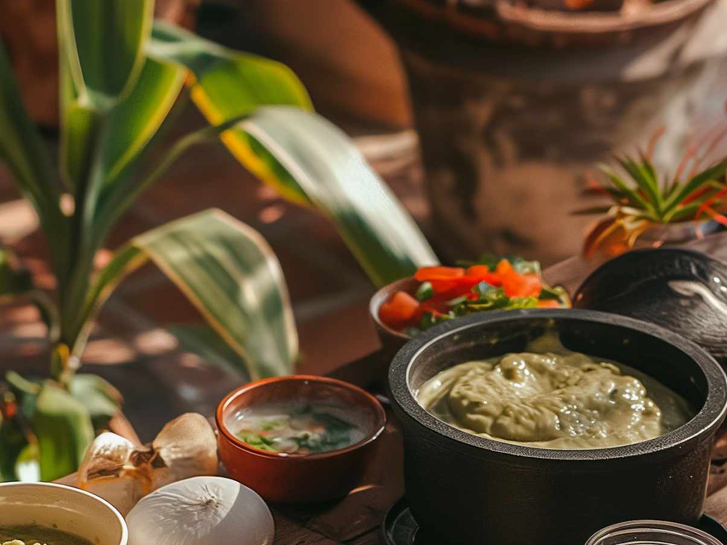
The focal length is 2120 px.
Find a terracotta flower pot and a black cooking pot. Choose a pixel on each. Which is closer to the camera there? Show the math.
Terracotta flower pot: at (538, 87), depth ≈ 230.9 cm
Black cooking pot: at (551, 483), depth ≈ 118.7 cm
Depths: 118.7 < 230.9
Answer: black cooking pot
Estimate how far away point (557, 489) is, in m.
1.189
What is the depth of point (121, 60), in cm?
188.0
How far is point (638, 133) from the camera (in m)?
2.413
